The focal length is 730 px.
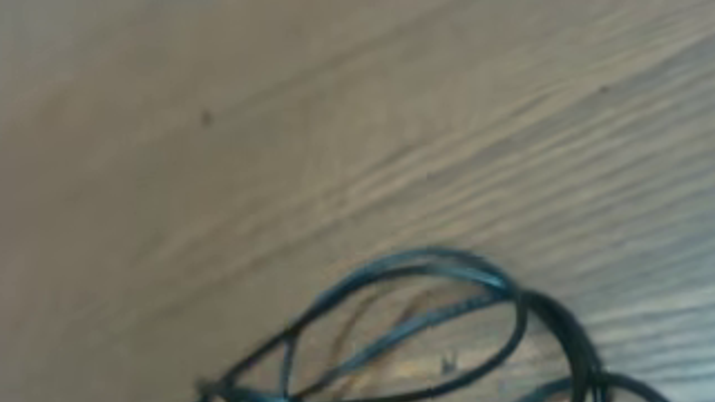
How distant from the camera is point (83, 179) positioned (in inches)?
21.86

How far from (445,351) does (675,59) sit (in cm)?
16.3

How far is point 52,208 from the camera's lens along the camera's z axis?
560 mm

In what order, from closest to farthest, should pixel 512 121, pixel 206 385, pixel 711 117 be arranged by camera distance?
1. pixel 711 117
2. pixel 512 121
3. pixel 206 385

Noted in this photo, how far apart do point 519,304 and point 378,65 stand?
186 millimetres

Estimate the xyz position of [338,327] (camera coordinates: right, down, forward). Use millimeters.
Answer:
(-8, 60, 345)

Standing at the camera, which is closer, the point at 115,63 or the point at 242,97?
the point at 242,97

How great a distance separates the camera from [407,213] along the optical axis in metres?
0.356

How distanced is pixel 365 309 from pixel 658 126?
15.4 centimetres

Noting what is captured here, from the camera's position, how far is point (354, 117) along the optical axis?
41.6 centimetres

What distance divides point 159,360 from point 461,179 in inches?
7.70

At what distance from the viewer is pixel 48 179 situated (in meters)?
0.587

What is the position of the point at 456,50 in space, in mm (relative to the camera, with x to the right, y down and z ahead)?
(54, -80, 395)

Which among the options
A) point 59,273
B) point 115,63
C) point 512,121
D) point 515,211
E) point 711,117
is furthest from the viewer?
point 115,63

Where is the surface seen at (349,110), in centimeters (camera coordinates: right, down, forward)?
(-0.3, -5.1, 42.2)

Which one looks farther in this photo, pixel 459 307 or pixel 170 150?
pixel 170 150

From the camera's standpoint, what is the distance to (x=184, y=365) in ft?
1.289

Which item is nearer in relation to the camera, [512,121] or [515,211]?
[515,211]

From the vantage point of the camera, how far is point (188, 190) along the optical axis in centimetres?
47.2

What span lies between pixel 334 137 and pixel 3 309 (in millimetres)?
284

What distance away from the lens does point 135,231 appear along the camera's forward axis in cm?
48.3

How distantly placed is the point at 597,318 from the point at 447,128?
13.6cm

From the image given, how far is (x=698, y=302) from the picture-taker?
0.829 feet
